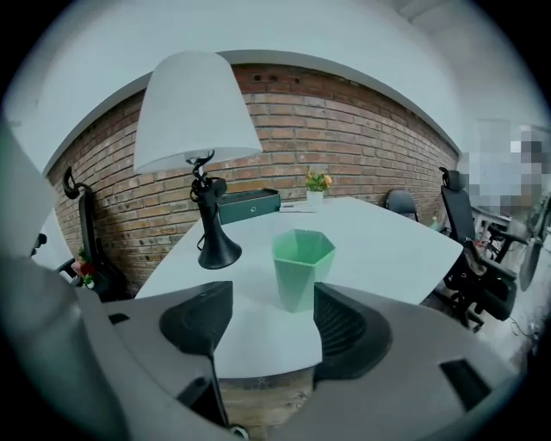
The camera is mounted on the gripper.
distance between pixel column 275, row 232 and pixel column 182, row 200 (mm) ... 534
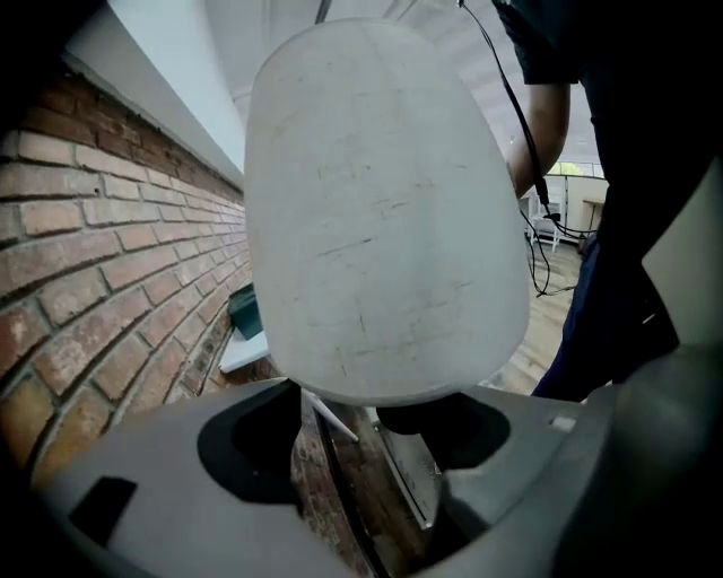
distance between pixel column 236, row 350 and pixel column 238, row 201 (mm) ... 1306
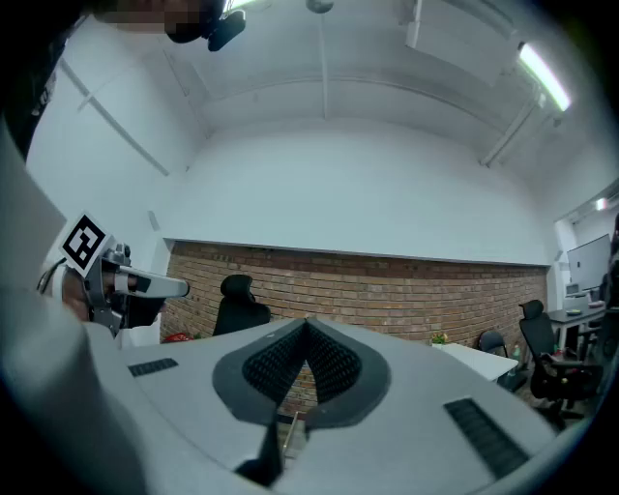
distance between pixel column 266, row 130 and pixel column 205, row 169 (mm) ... 889
